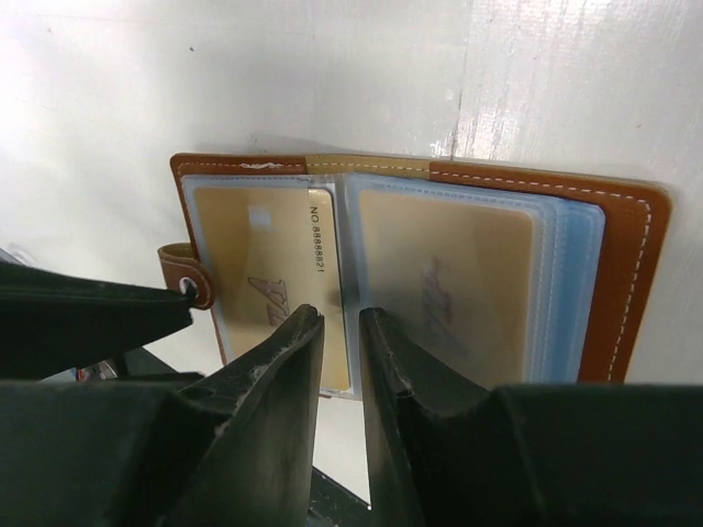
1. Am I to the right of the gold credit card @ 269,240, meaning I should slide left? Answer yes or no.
Yes
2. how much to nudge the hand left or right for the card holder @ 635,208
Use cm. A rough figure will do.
right by 7
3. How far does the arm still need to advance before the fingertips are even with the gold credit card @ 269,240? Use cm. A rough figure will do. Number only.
2
